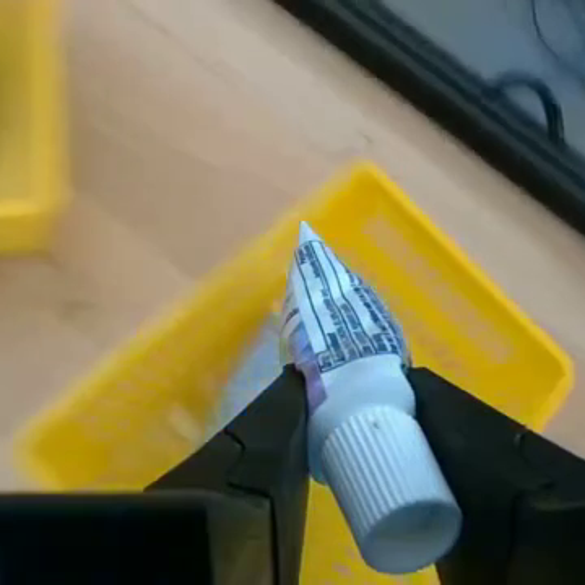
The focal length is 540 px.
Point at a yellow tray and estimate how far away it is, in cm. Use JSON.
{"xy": [462, 343], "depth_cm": 20.1}
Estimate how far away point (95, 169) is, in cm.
23.0
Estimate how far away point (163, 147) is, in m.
0.243
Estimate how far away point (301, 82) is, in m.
0.279
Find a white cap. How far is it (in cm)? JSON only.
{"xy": [390, 485], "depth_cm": 7.2}
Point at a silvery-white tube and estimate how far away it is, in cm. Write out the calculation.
Position in the image: (340, 327)
Edge pixels: (309, 413), (409, 380)
Size in pixels = sqrt((409 - 309)^2 + (413 - 380)^2) = 105 px
Actual size: about 1.8 cm
Depth = focal length * actual size / size in pixels = 540 * 1.8 / 105 = 9.3 cm
